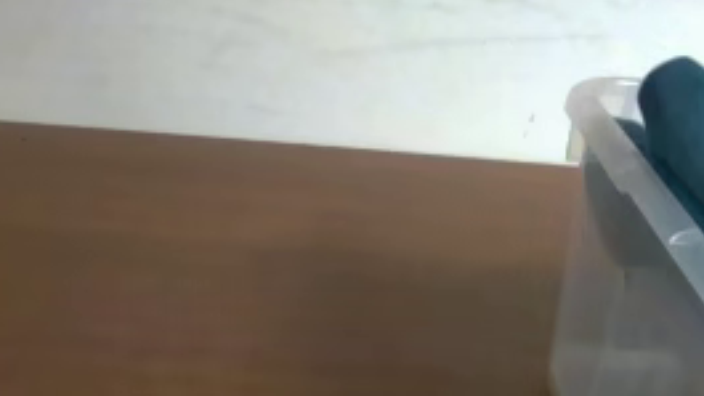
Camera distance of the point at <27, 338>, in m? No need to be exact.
0.40 meters.

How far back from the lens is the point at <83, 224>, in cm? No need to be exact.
50 centimeters.

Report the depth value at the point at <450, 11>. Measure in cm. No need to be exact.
60 centimeters.

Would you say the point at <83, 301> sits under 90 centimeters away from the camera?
Yes.

